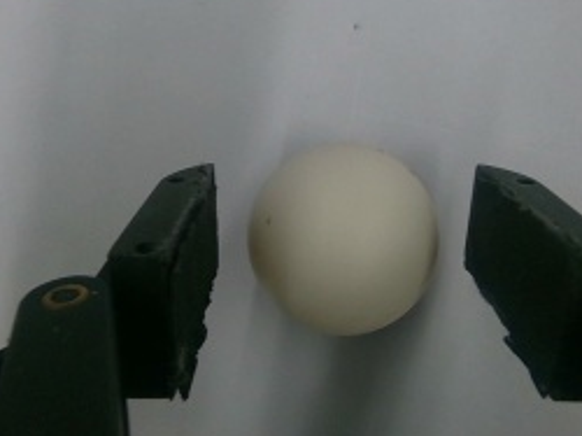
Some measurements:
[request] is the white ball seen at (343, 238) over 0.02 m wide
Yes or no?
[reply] Yes.
